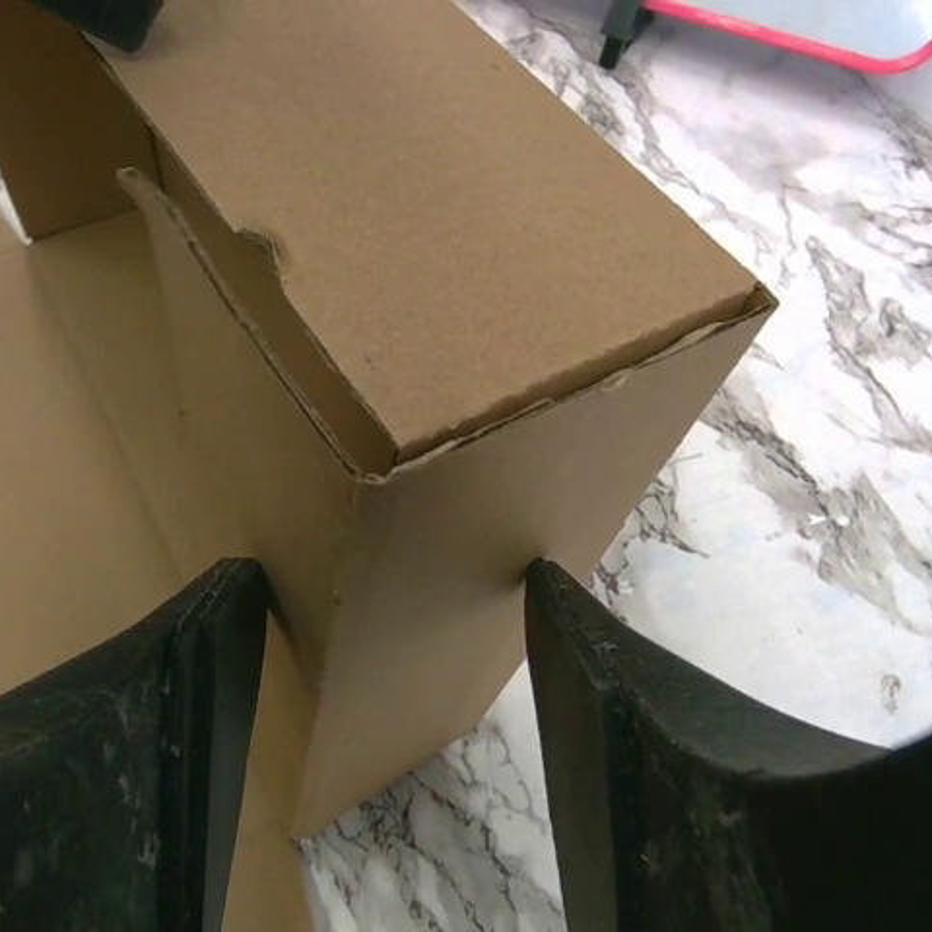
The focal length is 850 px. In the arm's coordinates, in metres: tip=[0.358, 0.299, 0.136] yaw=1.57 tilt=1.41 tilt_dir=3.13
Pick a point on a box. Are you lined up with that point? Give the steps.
Box: at (461, 325)
Spot straight below the gripper: (392, 578)
Error right in the picture ~ 0.007 m
Error up in the picture ~ 0.004 m
Picture right, in the arm's axes = (cos(yaw), sin(yaw)) = (cos(1.57), sin(1.57)) = (0.001, 1.000)
Picture up, in the arm's axes = (-sin(yaw), cos(yaw)) = (-1.000, 0.001)
Move = error right * picture right + error up * picture up = 0.007 * (0.001, 1.000) + 0.004 * (-1.000, 0.001) = (-0.004, 0.007) m
Target = tip + move = (0.358, 0.299) + (-0.004, 0.007) = (0.354, 0.306) m
Length of the move = sqrt((-0.004)**2 + 0.007**2) = 0.008 m
Lined up (within 0.02 m)? 0.008 < 0.02, so yes
